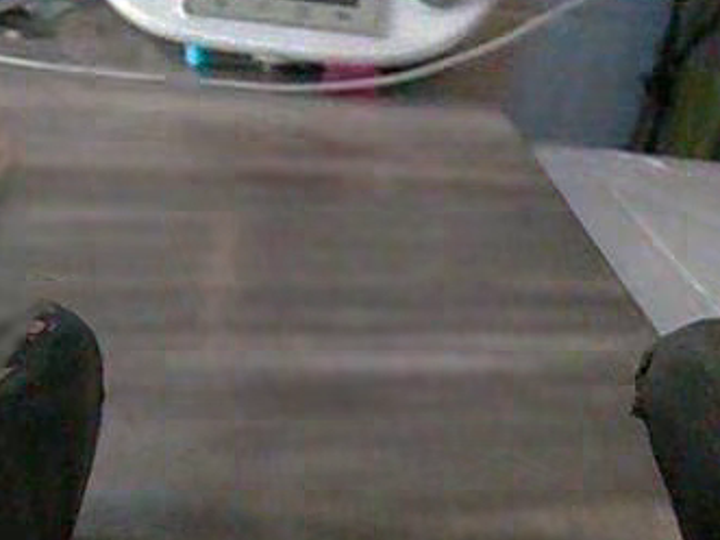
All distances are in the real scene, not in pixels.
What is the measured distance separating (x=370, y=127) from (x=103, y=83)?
15.6 centimetres

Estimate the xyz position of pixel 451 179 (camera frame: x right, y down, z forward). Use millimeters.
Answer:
(45, -45, 450)

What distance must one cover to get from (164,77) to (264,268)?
0.264m

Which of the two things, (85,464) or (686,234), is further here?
(686,234)

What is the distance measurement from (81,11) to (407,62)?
0.862 feet

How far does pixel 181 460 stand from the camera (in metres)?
0.215

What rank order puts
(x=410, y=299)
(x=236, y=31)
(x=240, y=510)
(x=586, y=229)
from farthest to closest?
(x=236, y=31) > (x=586, y=229) > (x=410, y=299) > (x=240, y=510)

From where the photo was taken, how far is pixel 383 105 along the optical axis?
0.553m

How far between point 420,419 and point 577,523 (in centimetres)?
5.0

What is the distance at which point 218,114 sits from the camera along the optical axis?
1.609 feet

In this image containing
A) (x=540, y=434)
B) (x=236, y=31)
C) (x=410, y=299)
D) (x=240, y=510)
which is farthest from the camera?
(x=236, y=31)

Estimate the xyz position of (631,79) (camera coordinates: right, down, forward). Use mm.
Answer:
(234, -164, 787)

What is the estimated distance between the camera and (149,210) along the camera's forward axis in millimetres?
354

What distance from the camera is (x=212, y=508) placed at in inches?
8.00

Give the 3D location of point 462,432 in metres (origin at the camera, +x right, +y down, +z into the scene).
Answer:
(0.028, 0.044, 0.242)

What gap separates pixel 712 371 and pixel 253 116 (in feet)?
1.408

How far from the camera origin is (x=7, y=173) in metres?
0.361

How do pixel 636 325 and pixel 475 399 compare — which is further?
pixel 636 325

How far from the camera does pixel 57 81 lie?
0.498m

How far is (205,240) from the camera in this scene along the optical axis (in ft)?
1.093

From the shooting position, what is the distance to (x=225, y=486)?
0.210 meters

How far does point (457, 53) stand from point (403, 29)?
4.4cm

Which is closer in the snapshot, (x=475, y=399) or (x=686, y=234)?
(x=475, y=399)
